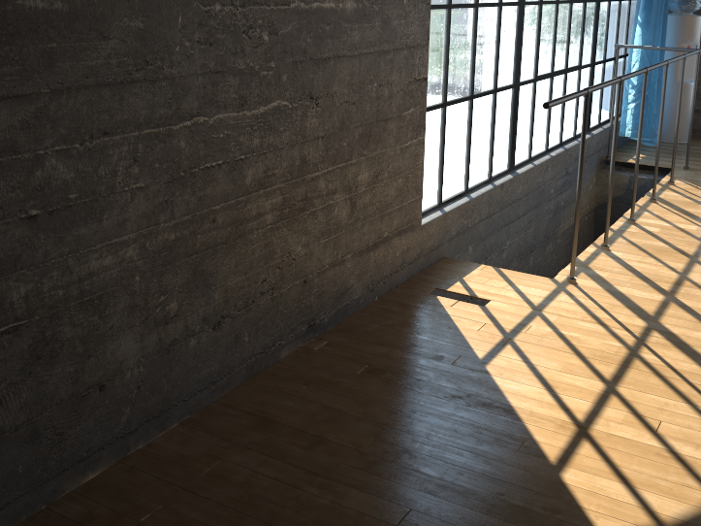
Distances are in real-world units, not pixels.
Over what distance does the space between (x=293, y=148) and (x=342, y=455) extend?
968 millimetres

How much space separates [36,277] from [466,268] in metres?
2.25

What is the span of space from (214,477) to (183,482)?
78mm

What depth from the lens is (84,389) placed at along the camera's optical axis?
7.17 feet

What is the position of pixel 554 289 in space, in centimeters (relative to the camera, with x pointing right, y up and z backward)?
(85, -11, -362)

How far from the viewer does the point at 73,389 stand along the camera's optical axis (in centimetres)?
215

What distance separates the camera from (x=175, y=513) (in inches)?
84.3

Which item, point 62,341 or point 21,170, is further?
point 62,341

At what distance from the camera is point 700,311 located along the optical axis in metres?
3.44

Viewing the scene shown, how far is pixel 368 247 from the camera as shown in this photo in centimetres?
334

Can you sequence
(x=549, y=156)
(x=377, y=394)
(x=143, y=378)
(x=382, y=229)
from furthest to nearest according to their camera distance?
(x=549, y=156), (x=382, y=229), (x=377, y=394), (x=143, y=378)

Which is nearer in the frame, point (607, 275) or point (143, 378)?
point (143, 378)

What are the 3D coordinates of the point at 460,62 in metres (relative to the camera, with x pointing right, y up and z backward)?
(3.67, 6.66, -27.99)

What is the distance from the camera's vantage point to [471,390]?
109 inches

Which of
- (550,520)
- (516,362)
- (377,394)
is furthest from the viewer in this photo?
(516,362)

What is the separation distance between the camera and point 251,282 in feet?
8.89

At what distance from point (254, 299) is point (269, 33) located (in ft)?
2.73

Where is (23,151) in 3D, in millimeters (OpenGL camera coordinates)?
(-715, 242, -1865)

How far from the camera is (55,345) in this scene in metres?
2.07

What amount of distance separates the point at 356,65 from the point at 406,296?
3.28 ft

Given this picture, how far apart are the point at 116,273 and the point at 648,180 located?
4.72m

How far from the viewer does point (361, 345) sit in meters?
3.06

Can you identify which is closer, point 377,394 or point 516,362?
point 377,394
